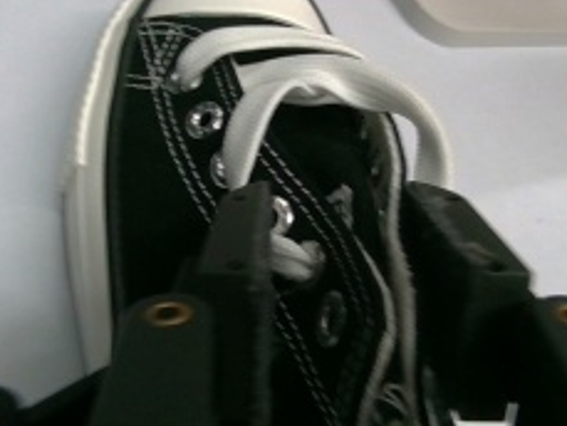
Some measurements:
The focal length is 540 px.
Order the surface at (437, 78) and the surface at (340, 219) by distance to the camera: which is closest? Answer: surface at (340, 219)
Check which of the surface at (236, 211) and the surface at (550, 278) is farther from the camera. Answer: surface at (550, 278)
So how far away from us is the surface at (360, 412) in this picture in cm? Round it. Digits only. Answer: 9
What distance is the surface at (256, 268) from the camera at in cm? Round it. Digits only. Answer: 8
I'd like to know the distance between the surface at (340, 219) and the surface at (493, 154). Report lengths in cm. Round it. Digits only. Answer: 16
